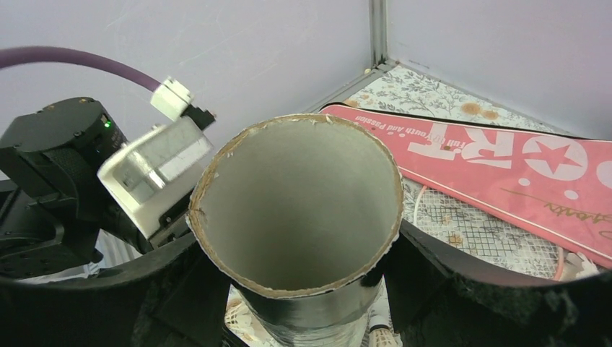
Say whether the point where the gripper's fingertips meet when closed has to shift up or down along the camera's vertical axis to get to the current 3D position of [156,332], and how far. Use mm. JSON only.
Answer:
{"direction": "down", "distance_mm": 18}

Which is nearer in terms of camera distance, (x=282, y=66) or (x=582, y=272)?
(x=582, y=272)

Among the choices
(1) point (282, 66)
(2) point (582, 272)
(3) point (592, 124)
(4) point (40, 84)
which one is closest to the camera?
(2) point (582, 272)

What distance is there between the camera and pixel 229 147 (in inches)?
4.46

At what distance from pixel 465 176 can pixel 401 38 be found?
0.45 m

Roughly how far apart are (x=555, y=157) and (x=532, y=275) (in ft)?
0.69

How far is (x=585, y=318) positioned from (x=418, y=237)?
0.204 ft

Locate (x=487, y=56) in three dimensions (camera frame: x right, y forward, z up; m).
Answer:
(0.368, 0.637, 0.248)

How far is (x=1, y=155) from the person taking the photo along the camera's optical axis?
0.620 feet

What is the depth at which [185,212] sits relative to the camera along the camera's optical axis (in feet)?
0.66

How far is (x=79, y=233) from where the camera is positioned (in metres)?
0.24

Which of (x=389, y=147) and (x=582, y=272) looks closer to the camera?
(x=582, y=272)

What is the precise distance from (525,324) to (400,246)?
61mm

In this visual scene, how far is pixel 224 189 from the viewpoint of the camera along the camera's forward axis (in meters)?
0.11

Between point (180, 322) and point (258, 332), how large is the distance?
1.343 feet

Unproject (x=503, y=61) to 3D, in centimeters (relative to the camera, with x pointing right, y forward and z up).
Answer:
(38.7, 61.5, 22.9)

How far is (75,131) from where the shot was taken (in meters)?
0.19

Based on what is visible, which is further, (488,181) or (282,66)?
(282,66)

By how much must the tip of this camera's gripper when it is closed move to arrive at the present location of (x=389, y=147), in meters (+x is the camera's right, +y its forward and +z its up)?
(0.155, 0.449, 0.074)

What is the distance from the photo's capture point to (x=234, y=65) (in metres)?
0.65

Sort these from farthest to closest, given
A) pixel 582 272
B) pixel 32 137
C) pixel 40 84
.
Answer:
1. pixel 40 84
2. pixel 582 272
3. pixel 32 137

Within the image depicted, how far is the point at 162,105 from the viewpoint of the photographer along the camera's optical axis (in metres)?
0.17

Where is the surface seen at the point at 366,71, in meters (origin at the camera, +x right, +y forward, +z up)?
(0.162, 0.881, 0.299)

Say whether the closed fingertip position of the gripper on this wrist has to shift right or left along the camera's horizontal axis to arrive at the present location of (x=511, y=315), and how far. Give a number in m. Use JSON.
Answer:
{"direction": "right", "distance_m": 0.035}

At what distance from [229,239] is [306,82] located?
726mm

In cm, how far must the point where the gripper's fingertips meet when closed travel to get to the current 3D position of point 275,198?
2.5

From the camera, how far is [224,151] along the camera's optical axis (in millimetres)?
112
